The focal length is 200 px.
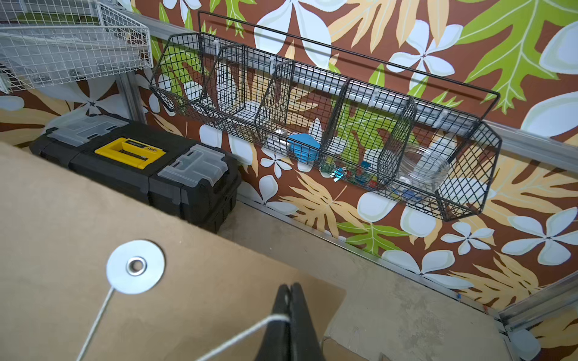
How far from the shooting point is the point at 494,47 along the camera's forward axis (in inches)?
12.04

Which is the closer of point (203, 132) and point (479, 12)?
point (479, 12)

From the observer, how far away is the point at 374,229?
567mm

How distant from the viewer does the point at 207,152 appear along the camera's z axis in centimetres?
48.7

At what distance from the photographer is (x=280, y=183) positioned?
1.993ft

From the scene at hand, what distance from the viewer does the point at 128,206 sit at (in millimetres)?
98

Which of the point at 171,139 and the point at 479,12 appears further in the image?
the point at 171,139

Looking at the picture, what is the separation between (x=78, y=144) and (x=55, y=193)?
0.484 meters

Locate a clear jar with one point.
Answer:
[422,168]

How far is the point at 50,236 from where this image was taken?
0.299ft

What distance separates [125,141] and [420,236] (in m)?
0.752

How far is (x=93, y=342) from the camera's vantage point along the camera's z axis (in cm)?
9.3

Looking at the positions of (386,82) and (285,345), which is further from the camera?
(386,82)

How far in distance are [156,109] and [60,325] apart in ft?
2.241

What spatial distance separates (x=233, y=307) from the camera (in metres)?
0.107

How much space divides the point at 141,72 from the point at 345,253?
757 mm

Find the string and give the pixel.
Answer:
(244, 334)

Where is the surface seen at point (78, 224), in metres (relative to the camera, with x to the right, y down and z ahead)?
(-0.096, 0.019, 0.093)

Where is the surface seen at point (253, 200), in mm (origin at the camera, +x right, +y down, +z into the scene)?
(-115, 65, 678)
